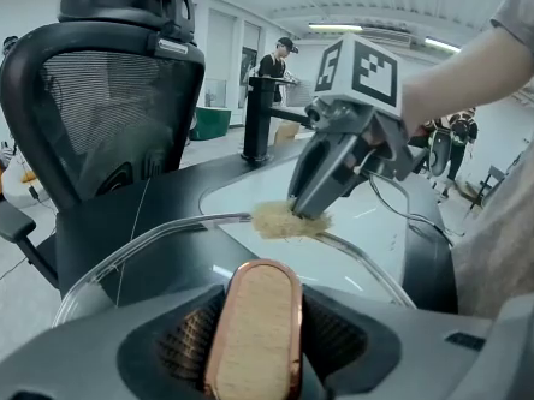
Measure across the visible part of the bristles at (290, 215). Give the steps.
True size ≈ 4.3 cm
Edges: (290, 199), (291, 238)
Apparent size = √((291 - 290)² + (238 - 199)²) = 39 px
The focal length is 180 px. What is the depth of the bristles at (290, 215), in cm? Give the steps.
Depth = focal length · true size / apparent size = 180 · 4.3 / 39 = 19.8 cm
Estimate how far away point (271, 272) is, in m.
0.095
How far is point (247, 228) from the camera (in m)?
0.219
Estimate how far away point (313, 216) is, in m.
0.186
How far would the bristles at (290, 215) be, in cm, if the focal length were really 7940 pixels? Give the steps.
Depth = focal length · true size / apparent size = 7940 · 4.3 / 39 = 875.4 cm
